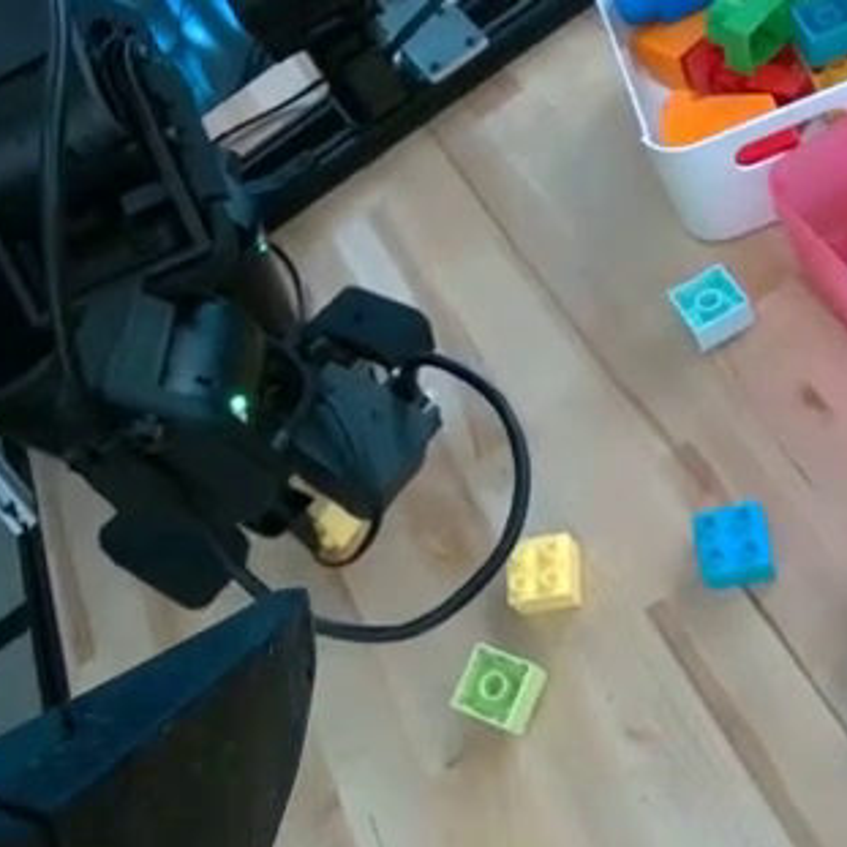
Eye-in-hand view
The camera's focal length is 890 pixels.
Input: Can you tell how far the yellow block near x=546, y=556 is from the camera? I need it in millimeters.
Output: 435
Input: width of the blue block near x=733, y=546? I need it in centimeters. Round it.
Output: 3
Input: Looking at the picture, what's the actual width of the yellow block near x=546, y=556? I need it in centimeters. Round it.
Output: 3
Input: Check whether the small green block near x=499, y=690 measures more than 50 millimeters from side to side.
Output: Nope
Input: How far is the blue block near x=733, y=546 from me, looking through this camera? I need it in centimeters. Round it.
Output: 40
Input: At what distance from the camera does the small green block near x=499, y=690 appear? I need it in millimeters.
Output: 420
